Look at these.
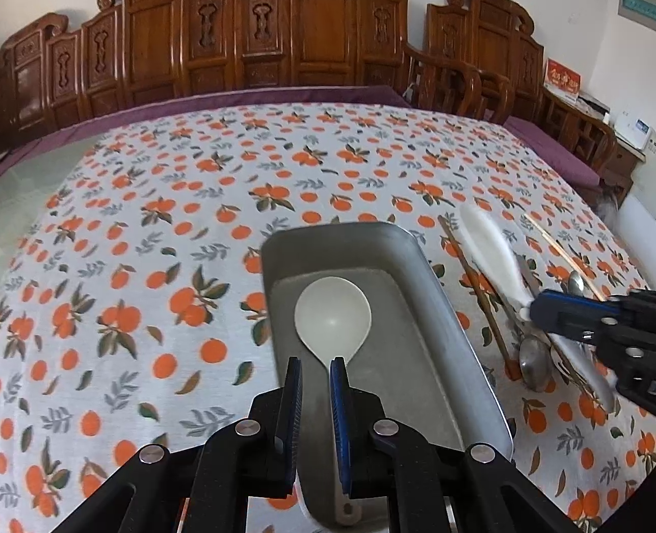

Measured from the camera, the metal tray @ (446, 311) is 205 millimetres away.
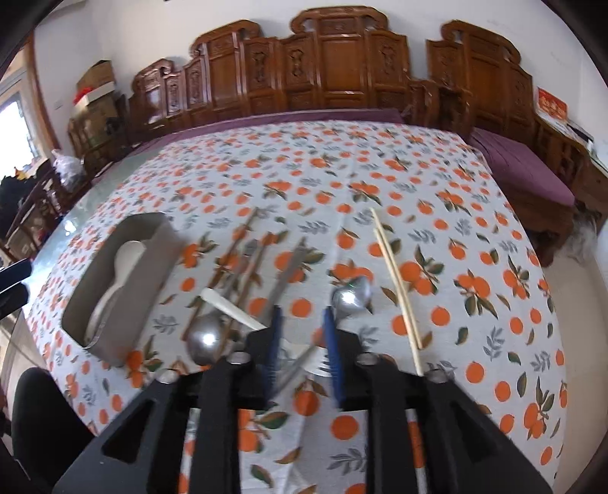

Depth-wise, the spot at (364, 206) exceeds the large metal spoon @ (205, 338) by 107 millimetres.
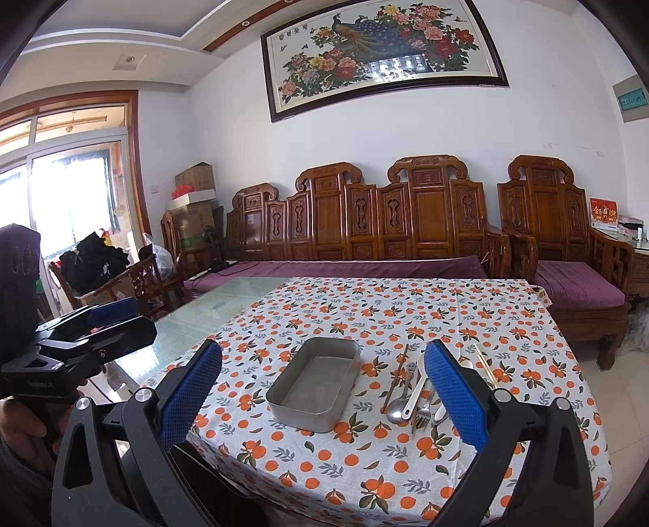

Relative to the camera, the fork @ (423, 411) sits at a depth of 353 millimetres.
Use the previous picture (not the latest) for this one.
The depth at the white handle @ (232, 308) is 223 millimetres.
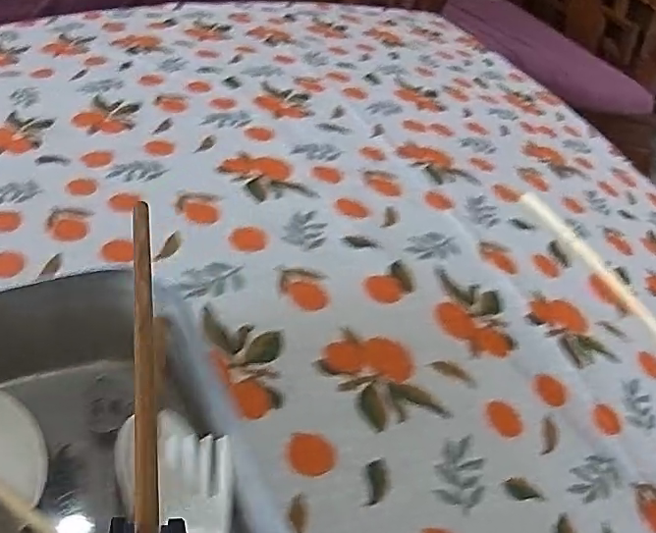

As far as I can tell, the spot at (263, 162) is 403 millimetres from the camera.
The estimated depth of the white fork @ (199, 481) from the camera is 199 millimetres.
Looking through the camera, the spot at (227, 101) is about 464 millimetres away.
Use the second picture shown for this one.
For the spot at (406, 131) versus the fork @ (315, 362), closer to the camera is the fork @ (315, 362).
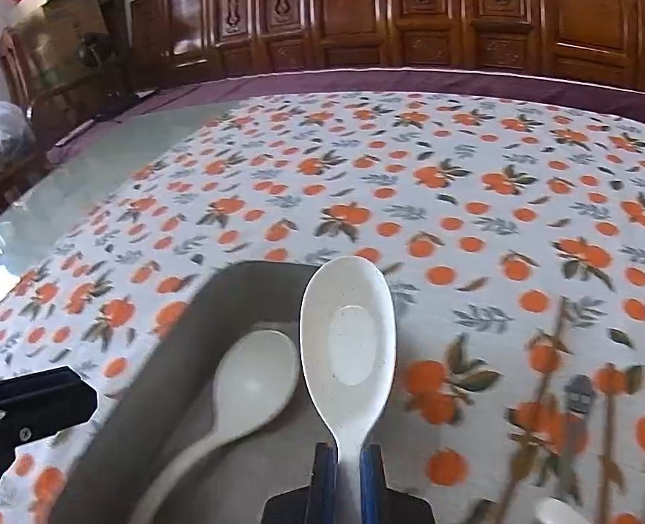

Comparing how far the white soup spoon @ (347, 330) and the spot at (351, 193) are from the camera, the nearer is the white soup spoon @ (347, 330).
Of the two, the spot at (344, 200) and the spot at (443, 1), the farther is the spot at (443, 1).
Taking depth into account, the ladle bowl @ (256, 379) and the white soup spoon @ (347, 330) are 117 millimetres apart.
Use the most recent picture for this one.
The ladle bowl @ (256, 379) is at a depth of 253 millimetres.
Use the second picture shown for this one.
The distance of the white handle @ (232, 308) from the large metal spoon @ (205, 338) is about 42 millimetres.
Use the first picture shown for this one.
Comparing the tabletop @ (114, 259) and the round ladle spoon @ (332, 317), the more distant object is the tabletop.
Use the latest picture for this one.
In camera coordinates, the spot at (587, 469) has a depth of 183 millimetres.
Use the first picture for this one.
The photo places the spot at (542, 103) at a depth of 1194 millimetres.
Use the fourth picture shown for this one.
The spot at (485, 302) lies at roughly 342 millimetres from the camera.
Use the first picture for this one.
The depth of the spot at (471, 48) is 1086 millimetres.
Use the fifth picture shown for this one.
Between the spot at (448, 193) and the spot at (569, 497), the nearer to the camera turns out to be the spot at (569, 497).
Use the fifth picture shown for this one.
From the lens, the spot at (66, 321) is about 380 millimetres away.
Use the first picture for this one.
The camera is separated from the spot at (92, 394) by 180 millimetres.
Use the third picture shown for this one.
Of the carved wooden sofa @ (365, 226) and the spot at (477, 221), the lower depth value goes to the spot at (477, 221).
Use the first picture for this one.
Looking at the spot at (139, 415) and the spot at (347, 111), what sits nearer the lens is the spot at (139, 415).
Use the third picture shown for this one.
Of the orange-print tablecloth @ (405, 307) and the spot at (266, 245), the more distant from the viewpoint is the spot at (266, 245).
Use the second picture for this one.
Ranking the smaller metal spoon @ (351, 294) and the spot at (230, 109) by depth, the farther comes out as the spot at (230, 109).
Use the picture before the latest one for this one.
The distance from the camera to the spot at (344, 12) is 716 millimetres.
